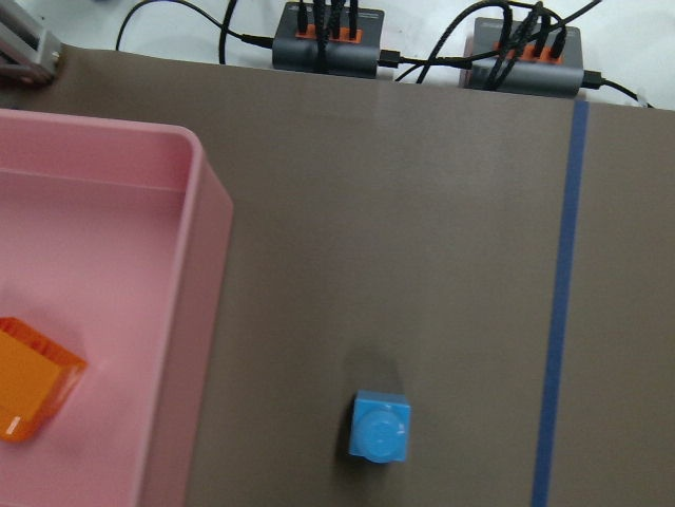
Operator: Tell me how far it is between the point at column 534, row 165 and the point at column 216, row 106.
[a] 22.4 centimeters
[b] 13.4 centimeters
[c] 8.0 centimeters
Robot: [a] 22.4 centimeters
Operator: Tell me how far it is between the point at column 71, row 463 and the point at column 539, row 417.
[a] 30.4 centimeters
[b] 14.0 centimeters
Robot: [a] 30.4 centimeters
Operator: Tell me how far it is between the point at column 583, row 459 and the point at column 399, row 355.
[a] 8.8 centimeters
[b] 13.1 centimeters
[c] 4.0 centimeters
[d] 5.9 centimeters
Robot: [b] 13.1 centimeters
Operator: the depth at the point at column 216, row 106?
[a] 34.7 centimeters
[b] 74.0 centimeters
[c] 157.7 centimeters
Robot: [a] 34.7 centimeters
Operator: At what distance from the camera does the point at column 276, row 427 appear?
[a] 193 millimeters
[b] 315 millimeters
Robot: [b] 315 millimeters
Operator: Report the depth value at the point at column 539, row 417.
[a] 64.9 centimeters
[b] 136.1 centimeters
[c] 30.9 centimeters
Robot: [c] 30.9 centimeters
